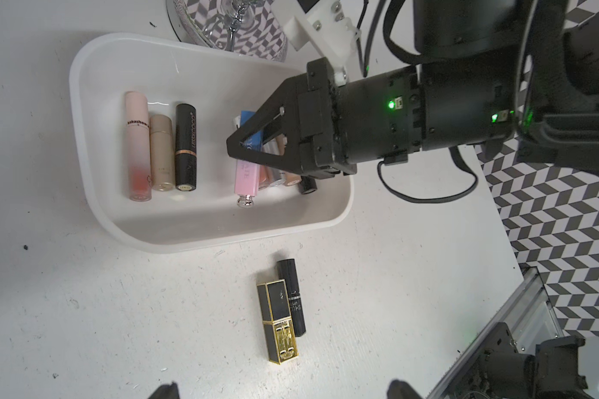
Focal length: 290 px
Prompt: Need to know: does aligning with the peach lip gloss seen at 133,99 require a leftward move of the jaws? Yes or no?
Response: yes

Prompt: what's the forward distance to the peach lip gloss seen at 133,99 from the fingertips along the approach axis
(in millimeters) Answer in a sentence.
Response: In the gripper's forward direction, the gap from the tips to the peach lip gloss seen at 133,99 measures 234 mm.

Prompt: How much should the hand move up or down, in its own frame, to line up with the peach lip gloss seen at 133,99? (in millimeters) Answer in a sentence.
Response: For the arm to point straight at the peach lip gloss seen at 133,99, its up/down shift in the end effector's frame is 64 mm up.

